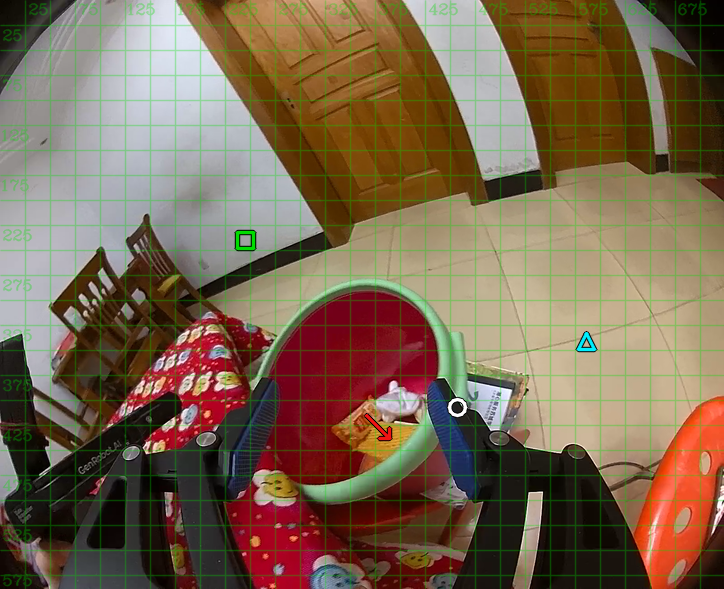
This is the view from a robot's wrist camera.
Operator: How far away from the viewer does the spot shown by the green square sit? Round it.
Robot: Roughly 1.83 meters
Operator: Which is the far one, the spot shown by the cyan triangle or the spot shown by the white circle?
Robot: The spot shown by the cyan triangle
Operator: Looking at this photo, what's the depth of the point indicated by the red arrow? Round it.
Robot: Roughly 0.40 meters
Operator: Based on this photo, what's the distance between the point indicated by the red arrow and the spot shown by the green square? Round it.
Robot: Roughly 1.78 meters
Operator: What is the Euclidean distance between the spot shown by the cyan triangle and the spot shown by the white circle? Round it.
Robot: Roughly 0.82 meters
